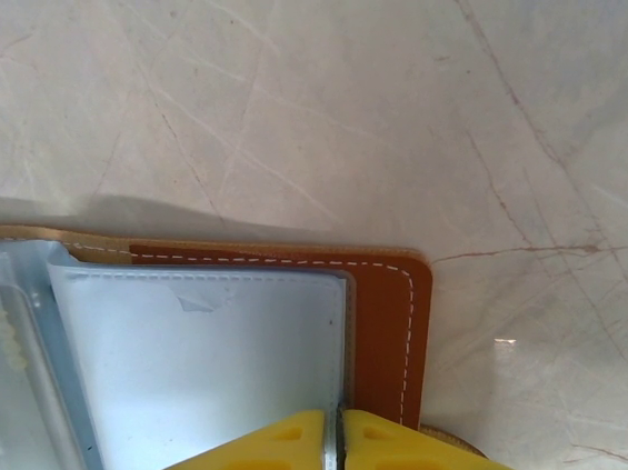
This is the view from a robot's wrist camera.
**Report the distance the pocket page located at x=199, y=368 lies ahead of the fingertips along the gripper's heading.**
0.005 m

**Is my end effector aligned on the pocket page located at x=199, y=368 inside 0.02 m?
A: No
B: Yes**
A: No

